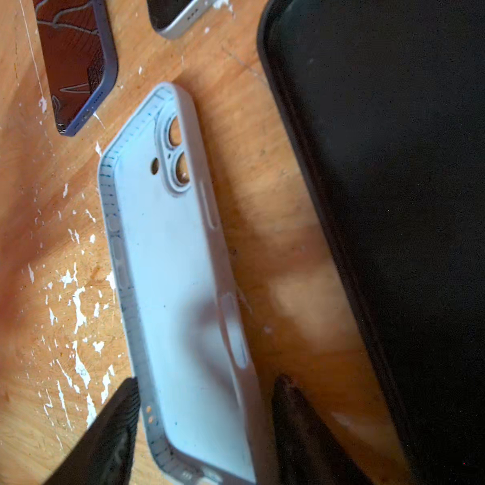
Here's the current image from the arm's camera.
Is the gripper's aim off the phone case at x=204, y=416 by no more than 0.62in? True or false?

False

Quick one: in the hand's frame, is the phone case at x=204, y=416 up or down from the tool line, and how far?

1.1in down

